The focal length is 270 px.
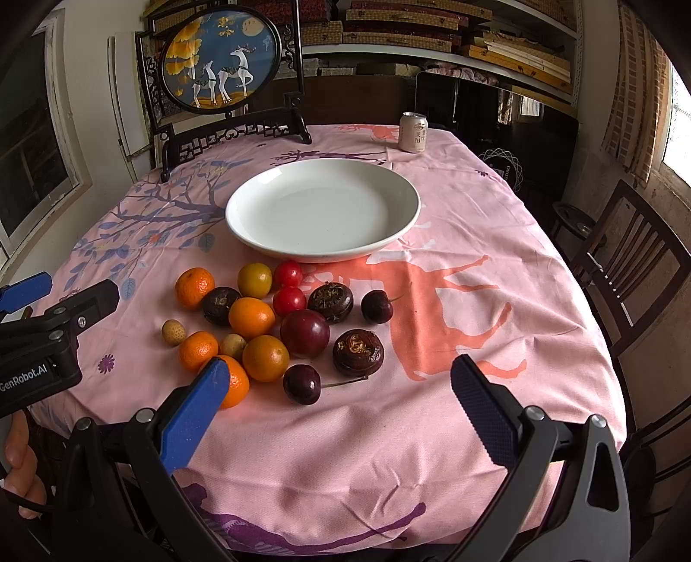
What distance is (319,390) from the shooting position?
17.8 centimetres

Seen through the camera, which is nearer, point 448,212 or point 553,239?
point 448,212

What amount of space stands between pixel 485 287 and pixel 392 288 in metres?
0.10

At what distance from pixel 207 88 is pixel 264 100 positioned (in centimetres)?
79.4

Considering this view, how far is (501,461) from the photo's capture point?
5.6 centimetres

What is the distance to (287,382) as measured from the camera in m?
0.18

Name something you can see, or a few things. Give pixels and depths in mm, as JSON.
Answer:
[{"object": "drink can", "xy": [413, 131], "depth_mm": 502}, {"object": "empty white plate", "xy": [321, 212], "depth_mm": 350}, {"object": "dark plum", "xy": [304, 333], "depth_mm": 198}]

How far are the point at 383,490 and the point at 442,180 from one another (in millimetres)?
463

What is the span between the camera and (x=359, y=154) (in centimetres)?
51.2

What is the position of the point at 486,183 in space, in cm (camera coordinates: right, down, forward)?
(26.9, -18.3, 42.0)

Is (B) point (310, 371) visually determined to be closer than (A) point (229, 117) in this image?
Yes

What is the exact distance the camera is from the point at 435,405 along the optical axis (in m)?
0.17

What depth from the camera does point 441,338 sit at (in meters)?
0.22

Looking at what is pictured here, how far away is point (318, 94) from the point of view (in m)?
1.05

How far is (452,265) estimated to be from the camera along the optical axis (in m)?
0.28

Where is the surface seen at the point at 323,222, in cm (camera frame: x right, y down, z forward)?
(-2.4, -7.5, 33.3)

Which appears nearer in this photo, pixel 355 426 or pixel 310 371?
pixel 355 426

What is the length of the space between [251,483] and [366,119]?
135.8 cm
